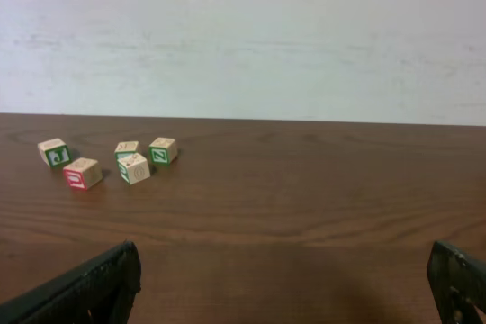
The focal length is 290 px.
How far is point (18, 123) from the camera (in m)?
0.56
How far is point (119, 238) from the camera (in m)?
0.32
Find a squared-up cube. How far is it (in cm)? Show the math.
Location: (82, 171)
Opposite edges: (76, 159), (90, 186)
Apparent size = √((90 − 76)² + (186 − 159)²) = 30 px
True size ≈ 4.0 cm
Distance = focal length × true size / apparent size = 290 × 4.0 / 30 = 38.7 cm
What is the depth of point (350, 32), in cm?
54.5
